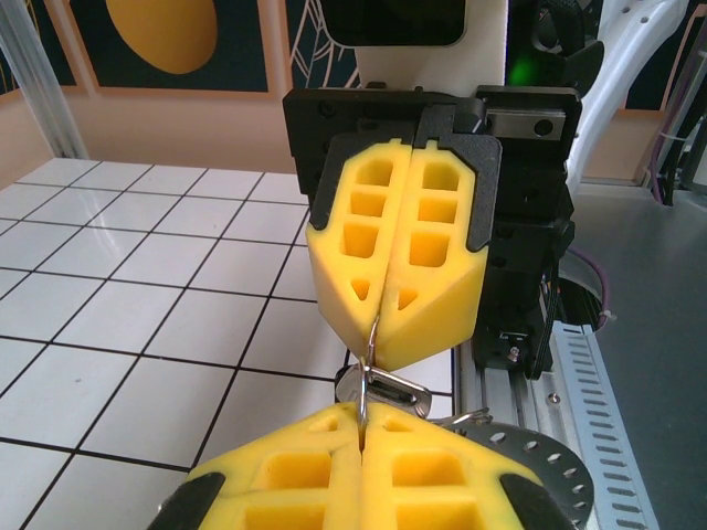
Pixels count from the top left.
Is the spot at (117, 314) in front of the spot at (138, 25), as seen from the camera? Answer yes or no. Yes
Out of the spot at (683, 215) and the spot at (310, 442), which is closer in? spot at (310, 442)
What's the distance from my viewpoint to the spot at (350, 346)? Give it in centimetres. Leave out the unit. 11.8
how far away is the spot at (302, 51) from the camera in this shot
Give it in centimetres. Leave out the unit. 66.4
